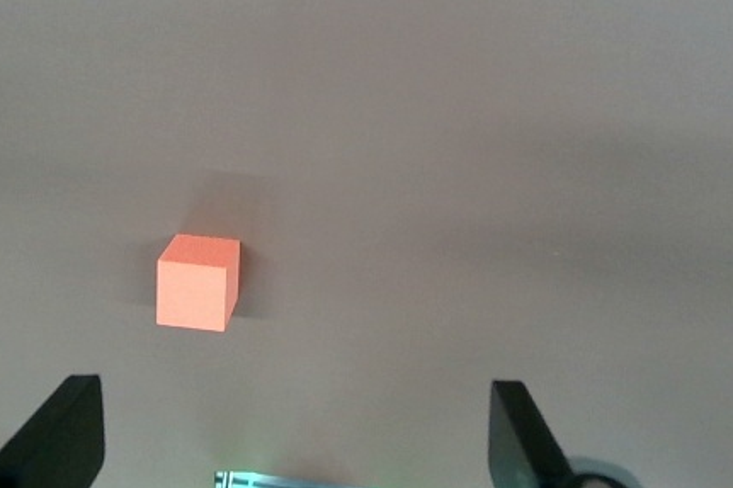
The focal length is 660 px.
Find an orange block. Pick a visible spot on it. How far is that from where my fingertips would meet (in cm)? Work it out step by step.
Where the fingertips would meet: pixel (302, 391), depth ~ 16.4 cm
Orange block: pixel (196, 267), depth ~ 56.3 cm
Ahead = object depth - fingertip depth = 56.3 - 16.4 = 39.9 cm
Right of the fingertips ~ -11.7 cm
Down from the fingertips ~ 3.9 cm
Straight-line distance = sqrt(ahead**2 + right**2 + down**2) = sqrt(39.9**2 + (-11.7)**2 + 3.9**2) = 41.8 cm
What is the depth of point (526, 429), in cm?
12.4
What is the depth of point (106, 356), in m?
0.66
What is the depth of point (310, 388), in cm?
66.2
